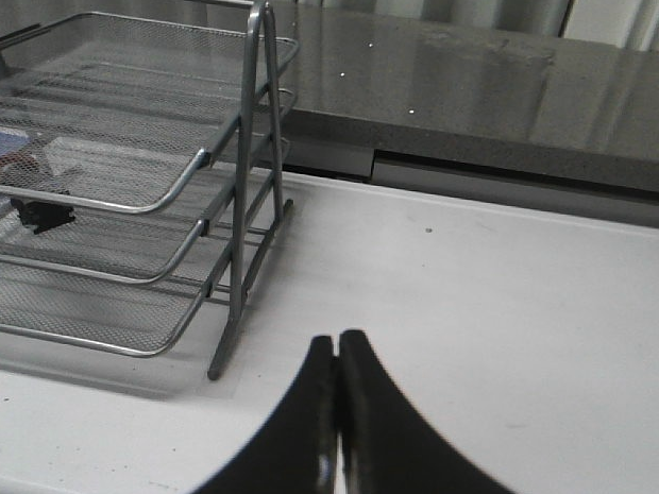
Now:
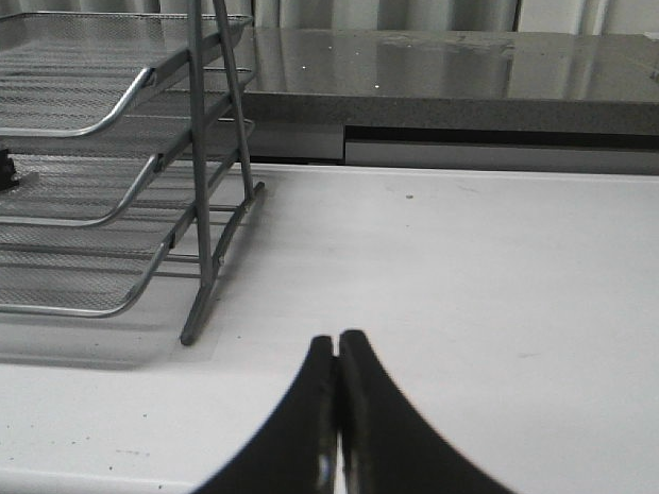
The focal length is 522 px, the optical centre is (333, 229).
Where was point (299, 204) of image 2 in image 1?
[323, 227]
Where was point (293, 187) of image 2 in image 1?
[320, 206]
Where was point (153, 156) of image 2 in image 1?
[200, 221]
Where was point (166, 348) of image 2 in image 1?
[194, 381]
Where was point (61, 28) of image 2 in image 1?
[112, 32]
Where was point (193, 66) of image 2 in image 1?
[243, 130]
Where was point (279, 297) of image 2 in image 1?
[297, 335]
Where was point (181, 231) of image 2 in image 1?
[217, 279]
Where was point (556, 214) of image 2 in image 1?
[567, 266]
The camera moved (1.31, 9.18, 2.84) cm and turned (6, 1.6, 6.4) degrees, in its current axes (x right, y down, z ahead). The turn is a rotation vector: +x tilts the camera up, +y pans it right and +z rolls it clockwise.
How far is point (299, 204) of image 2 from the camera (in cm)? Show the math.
Match in image 1: (323, 227)
Lens distortion: small
Without the rotation = (323, 227) rotated by (-6, -1.6, -6.4) degrees = (311, 284)
Shift in y = 284 - 204 = 80 px
Pixels from centre = 284 - 229 = 55 px
Depth = (focal length × move down - pixels from centre × move ahead) / shift = (522 × 9.18 - 55 × 2.84) / 80 = (4791.96 - 156.2) / 80 = 4635.76 / 80 = 57.9 cm
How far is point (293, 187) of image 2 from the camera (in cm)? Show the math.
Match in image 1: (320, 206)
Lens distortion: small
Without the rotation = (320, 206) rotated by (-6, -1.6, -6.4) degrees = (306, 263)
Shift in y = 263 - 187 = 76 px
Pixels from centre = 263 - 229 = 34 px
Depth = (focal length × move down - pixels from centre × move ahead) / shift = (522 × 9.18 - 34 × 2.84) / 76 = (4791.96 - 96.56) / 76 = 4695.4 / 76 = 61.8 cm
